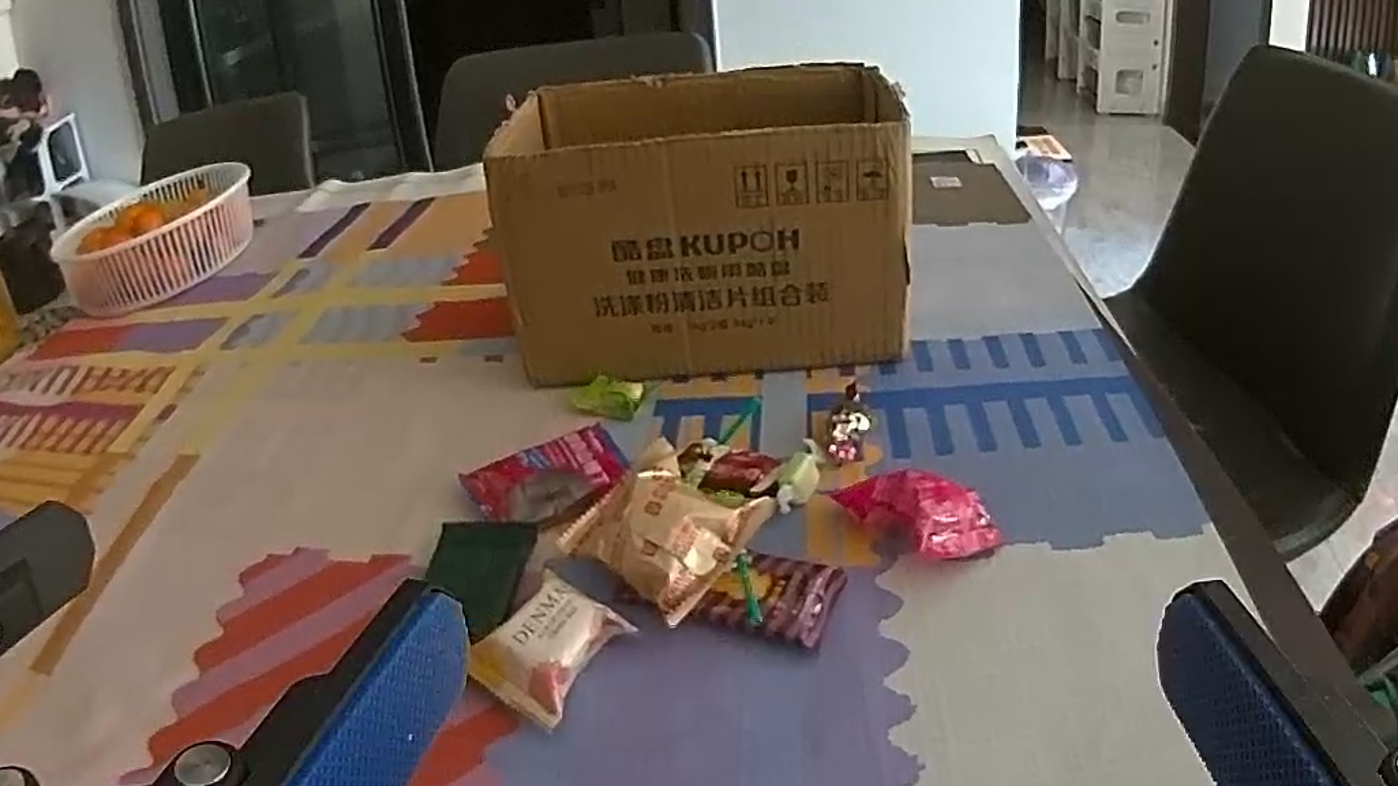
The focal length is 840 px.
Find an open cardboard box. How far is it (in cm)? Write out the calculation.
Position in the image: (707, 270)
Opposite edges: (494, 240), (909, 209)
Span in the image = sqrt((909 - 494)**2 + (240 - 209)**2) = 416 px
Physical span ~ 22.9 cm
Distance from the camera = focal length * physical span / span in the image = 840 * 22.9 / 416 = 46.2 cm
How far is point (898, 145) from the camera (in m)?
0.430
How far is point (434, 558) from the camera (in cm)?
35.6
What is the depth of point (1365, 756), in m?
0.062
